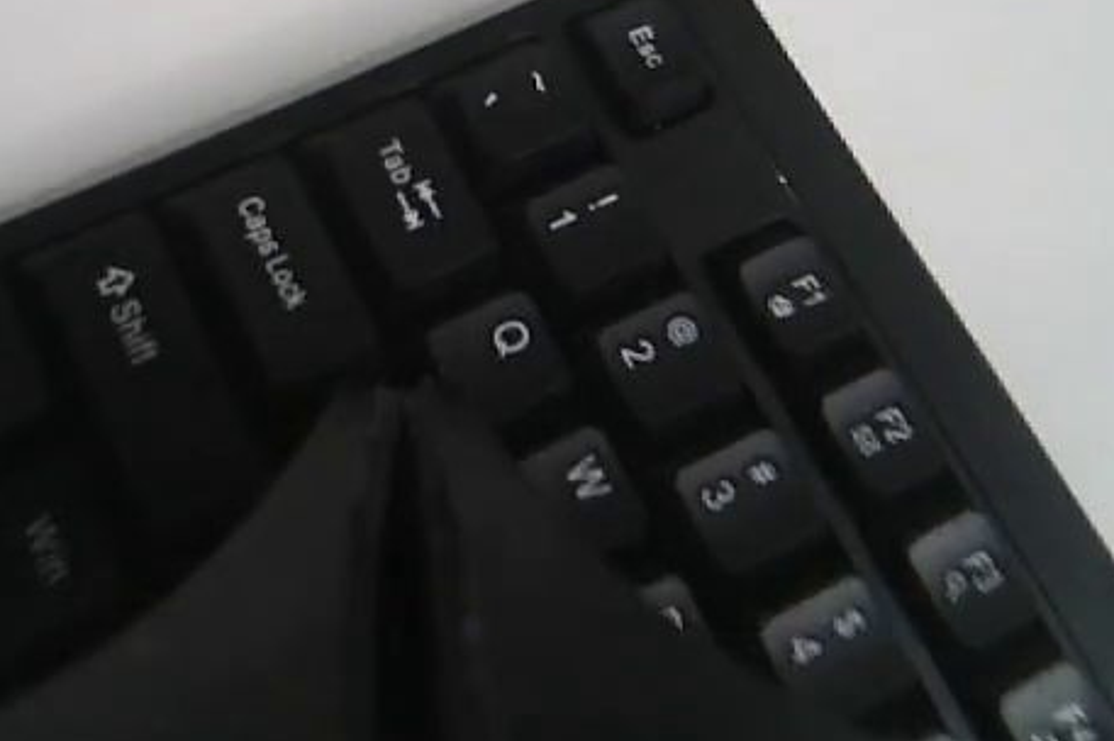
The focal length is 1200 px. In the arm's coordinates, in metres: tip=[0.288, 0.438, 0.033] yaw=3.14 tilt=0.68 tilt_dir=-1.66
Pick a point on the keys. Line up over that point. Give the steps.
Keys: at (266, 274)
Going straight down, the gripper lands at: (366, 547)
Offset right in the image ≈ -0.014 m
Offset up in the image ≈ 0.031 m
Image right, in the arm's axes = (cos(yaw), sin(yaw)) = (cos(3.14), sin(3.14)) = (-1.000, 0.002)
Image up, in the arm's axes = (-sin(yaw), cos(yaw)) = (-0.002, -1.000)
Move = offset right · image right + offset up · image up = -0.014 · (-1.000, 0.002) + 0.031 · (-0.002, -1.000) = (0.014, -0.031) m
Target = tip + move = (0.288, 0.438) + (0.014, -0.031) = (0.302, 0.407) m
Length of the move = √(0.014² + (-0.031)²) = 0.034 m
Lined up to begin with (within 0.02 m)? 0.034 ≥ 0.02, so no
